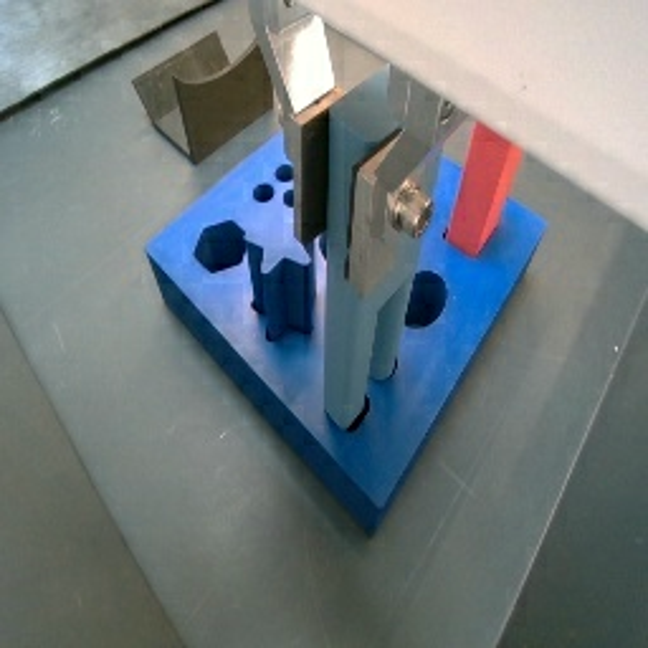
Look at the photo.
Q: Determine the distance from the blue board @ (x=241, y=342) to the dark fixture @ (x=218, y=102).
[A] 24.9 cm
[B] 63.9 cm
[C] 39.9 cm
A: [A] 24.9 cm
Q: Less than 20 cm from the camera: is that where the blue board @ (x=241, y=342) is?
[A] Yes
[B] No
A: [B] No
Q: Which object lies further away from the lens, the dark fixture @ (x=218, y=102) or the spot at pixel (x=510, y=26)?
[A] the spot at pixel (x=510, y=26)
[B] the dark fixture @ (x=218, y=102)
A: [B] the dark fixture @ (x=218, y=102)
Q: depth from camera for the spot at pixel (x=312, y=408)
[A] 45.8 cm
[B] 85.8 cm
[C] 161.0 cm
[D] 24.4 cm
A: [D] 24.4 cm
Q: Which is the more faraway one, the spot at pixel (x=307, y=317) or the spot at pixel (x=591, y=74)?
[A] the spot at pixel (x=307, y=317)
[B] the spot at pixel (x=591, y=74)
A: [A] the spot at pixel (x=307, y=317)
